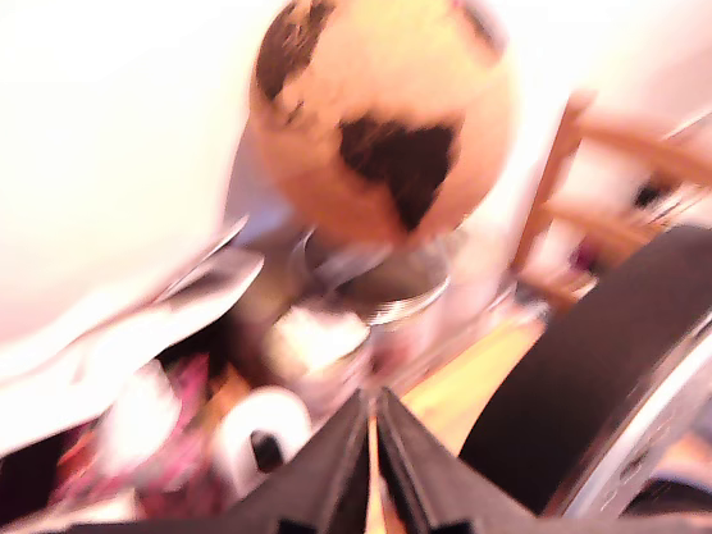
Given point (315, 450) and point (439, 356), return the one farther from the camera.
point (439, 356)
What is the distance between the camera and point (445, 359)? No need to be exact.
67 cm
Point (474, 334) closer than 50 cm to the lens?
no
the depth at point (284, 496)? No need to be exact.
9 cm
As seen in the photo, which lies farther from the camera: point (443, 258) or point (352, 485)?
point (443, 258)
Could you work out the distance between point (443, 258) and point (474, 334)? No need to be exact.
11 cm
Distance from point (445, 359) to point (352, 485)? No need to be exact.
58 cm
